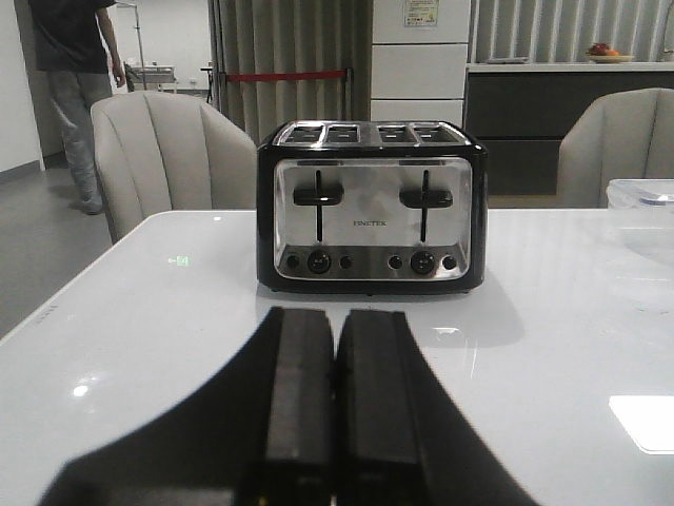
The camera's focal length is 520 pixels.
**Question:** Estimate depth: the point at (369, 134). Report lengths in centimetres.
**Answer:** 62.8 centimetres

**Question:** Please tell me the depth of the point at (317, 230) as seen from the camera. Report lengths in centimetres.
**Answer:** 56.7 centimetres

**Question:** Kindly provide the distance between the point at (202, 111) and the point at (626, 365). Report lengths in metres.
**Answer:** 1.403 metres

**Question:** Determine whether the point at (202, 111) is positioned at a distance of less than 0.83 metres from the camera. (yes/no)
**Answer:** no

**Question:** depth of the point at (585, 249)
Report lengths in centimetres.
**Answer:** 73.7 centimetres

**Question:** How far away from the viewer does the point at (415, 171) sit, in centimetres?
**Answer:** 54.0 centimetres

